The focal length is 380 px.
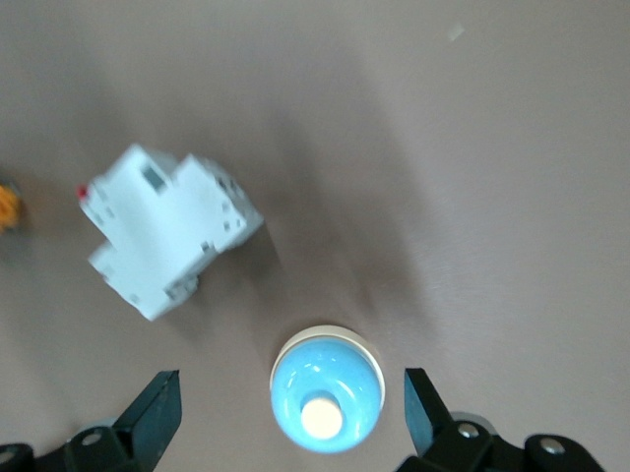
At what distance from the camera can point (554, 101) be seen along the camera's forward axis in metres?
0.20

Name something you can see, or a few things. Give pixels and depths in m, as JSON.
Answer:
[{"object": "bell", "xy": [327, 388], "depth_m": 0.186}]

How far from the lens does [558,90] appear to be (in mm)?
195

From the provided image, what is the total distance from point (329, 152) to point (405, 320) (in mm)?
102

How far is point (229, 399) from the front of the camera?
228 mm

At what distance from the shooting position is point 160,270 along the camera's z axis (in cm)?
18.9

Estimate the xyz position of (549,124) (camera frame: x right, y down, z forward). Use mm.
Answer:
(121, -59, 197)

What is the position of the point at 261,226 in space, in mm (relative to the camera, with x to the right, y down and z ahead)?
(-32, -6, 217)

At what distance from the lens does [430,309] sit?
211 millimetres

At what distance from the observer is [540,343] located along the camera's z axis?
0.678 feet

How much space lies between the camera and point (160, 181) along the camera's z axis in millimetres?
185

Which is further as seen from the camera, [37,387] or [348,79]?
[37,387]

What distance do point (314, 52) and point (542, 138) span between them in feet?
0.42

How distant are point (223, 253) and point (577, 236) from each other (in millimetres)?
193

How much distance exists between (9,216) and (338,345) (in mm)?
209

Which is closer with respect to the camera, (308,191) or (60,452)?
(60,452)

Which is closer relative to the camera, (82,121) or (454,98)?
(454,98)

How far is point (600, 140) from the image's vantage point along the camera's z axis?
0.20m
